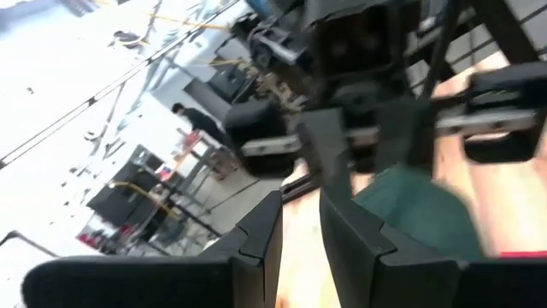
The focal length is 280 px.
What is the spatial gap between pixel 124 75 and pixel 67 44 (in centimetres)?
98.3

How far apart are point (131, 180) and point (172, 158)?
1.696 m

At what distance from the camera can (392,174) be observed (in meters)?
0.109

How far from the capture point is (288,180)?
100.8cm

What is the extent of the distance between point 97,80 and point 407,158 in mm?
4498

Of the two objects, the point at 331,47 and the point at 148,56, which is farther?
the point at 148,56

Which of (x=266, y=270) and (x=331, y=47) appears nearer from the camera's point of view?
(x=266, y=270)

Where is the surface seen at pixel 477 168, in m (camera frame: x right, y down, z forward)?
(0.350, 0.021, 0.477)

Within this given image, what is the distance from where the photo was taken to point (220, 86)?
4.580m

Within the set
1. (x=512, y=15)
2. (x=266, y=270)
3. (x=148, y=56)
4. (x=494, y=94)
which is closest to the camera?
(x=266, y=270)

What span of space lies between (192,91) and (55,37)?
1.918 meters

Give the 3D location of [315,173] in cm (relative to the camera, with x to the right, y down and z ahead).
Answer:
(2.4, 1.0, 16.8)

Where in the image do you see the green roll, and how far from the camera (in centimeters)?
[420, 217], 9.2 centimeters

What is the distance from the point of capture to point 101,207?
100.35 inches

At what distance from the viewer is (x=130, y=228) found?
105.43 inches

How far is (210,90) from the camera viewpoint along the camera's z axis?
4.586 metres

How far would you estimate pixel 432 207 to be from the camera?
96 mm

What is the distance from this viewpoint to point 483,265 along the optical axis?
0.035 metres
